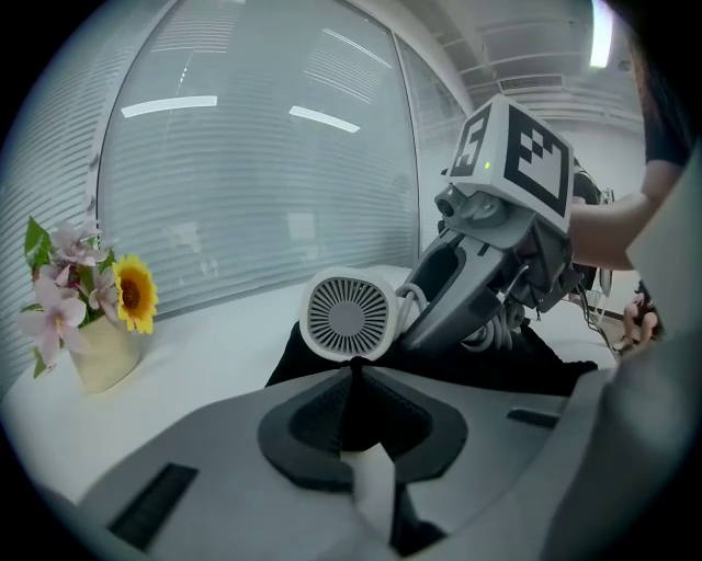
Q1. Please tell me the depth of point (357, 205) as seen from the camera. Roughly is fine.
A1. about 0.52 metres

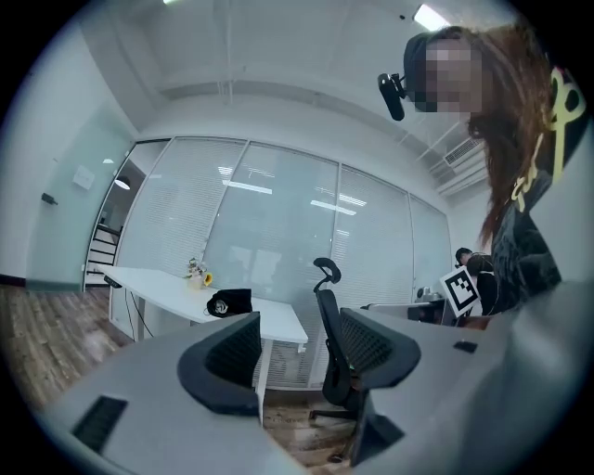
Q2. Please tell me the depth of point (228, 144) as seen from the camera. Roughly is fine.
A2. about 1.35 metres

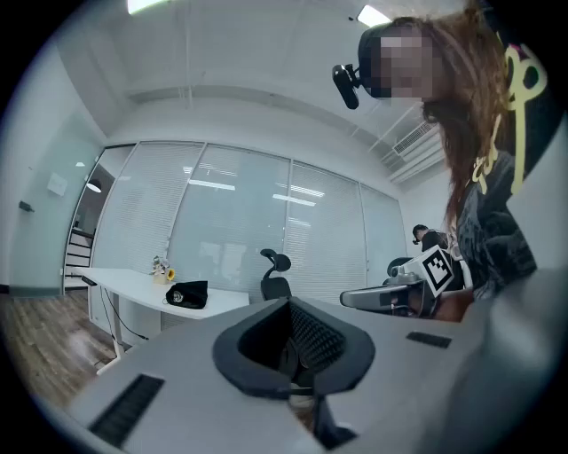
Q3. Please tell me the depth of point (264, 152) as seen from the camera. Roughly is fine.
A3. about 1.51 metres

